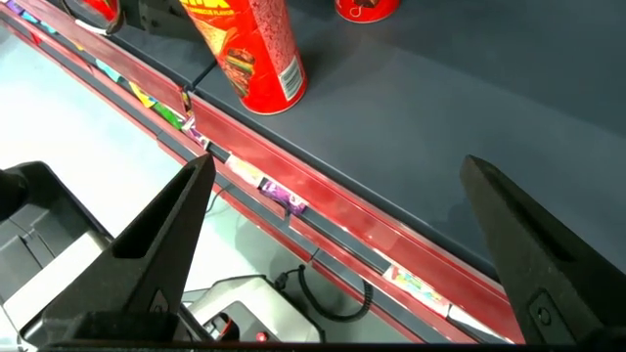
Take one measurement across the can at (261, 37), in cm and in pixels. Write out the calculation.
True size ≈ 6.0 cm
Endpoints: (218, 64), (288, 21)
Apparent size = √((288 - 218)² + (64 - 21)²) = 82 px
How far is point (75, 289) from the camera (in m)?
0.069
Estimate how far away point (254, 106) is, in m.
0.281
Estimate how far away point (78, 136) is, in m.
1.518
